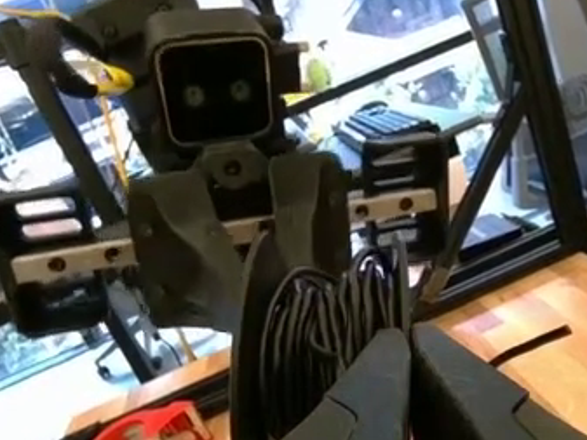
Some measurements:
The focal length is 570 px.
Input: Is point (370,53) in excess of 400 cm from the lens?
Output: Nope
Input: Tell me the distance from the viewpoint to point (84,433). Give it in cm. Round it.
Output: 76 cm
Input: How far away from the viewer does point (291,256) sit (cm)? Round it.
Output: 19 cm
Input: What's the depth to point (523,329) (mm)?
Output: 601 mm
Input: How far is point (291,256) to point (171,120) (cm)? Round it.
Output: 9 cm
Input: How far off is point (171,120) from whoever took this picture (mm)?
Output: 236 mm
